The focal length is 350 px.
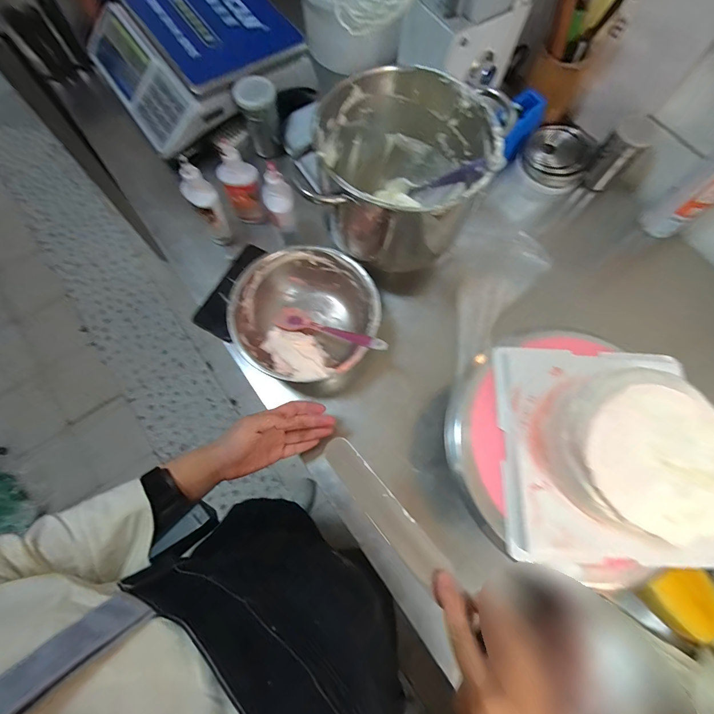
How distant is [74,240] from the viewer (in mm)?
1451

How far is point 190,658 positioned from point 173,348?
133.8 cm

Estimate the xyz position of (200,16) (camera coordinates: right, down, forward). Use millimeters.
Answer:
(-276, -599, 624)

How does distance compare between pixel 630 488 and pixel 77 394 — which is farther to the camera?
pixel 77 394

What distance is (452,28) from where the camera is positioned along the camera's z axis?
1.751 feet

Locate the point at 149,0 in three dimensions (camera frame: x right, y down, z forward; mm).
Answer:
(-366, -630, 627)

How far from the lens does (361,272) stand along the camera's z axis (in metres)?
0.52

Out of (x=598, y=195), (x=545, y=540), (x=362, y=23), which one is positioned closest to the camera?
(x=545, y=540)

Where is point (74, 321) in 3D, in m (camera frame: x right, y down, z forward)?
(-1.084, -0.135, 1.361)

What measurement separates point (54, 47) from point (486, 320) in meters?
1.08

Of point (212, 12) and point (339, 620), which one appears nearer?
point (339, 620)

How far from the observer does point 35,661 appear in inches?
6.72

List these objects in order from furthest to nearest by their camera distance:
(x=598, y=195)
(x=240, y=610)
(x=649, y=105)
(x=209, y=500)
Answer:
(x=209, y=500) → (x=598, y=195) → (x=649, y=105) → (x=240, y=610)

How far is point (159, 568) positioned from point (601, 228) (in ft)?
2.99

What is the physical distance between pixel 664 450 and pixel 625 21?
689 mm

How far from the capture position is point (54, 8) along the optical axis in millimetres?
672

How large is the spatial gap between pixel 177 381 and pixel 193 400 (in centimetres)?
8.9

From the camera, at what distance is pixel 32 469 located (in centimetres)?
123.8

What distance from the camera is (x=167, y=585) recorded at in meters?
0.24

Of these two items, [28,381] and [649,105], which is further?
[28,381]

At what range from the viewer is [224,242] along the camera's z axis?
0.64 m

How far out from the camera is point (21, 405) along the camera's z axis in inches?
49.11

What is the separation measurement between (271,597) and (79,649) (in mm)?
141
